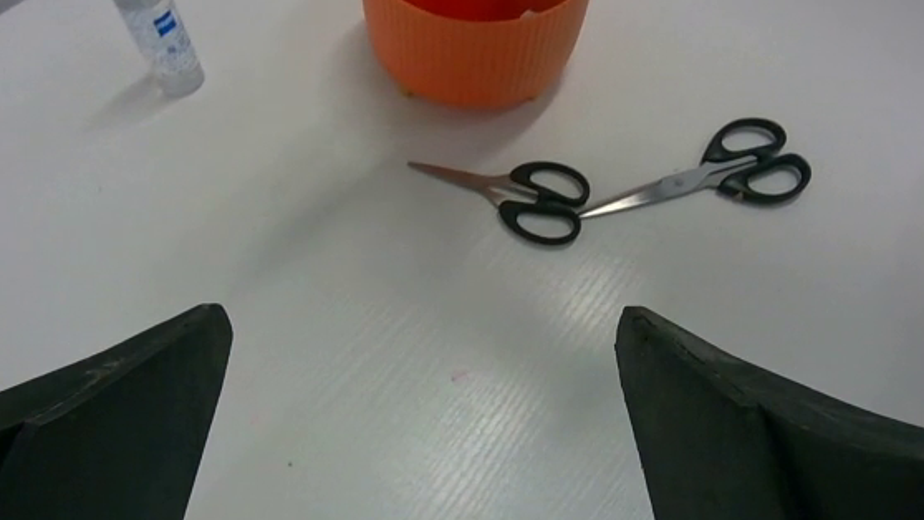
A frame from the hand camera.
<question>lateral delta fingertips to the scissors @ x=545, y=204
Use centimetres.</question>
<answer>6.8 right</answer>
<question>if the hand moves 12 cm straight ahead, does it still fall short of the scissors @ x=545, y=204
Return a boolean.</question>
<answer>True</answer>
